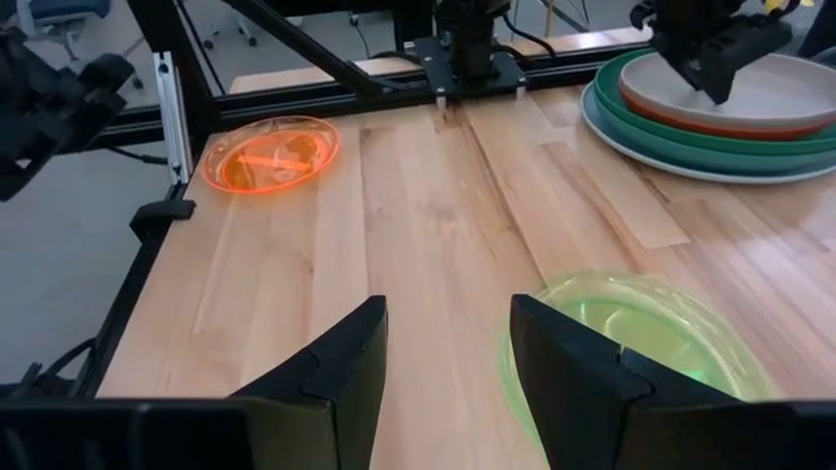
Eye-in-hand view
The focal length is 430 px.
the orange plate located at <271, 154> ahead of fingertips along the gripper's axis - 39.5cm
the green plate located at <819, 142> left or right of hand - right
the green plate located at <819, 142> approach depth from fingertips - 26.6cm
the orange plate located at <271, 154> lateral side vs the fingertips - left
